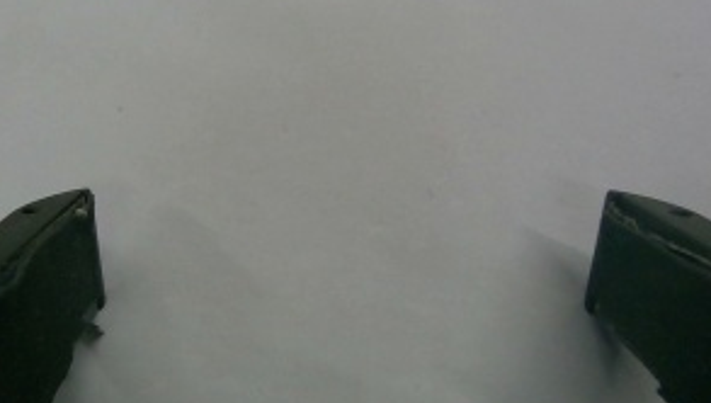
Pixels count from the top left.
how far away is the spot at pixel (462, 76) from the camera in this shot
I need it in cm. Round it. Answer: 13 centimetres
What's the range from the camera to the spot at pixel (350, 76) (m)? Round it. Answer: 0.13 metres
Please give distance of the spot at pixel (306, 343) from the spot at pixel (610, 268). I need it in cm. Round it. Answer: 5 centimetres
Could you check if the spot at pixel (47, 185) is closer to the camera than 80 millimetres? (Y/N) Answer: N
